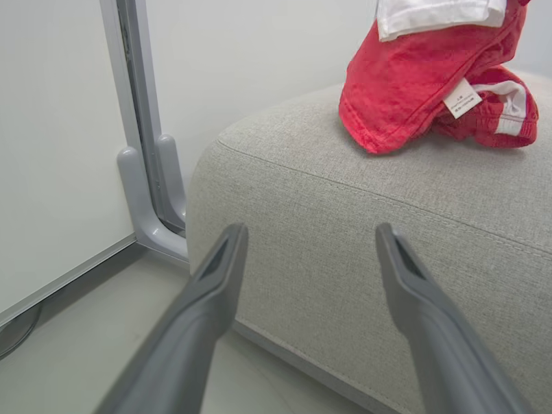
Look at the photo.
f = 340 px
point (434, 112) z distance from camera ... 0.291 meters.
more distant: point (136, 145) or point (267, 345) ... Point (136, 145).
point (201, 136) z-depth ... 0.745 meters.
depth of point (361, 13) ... 1.181 meters.
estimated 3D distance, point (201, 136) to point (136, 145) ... 0.155 meters.
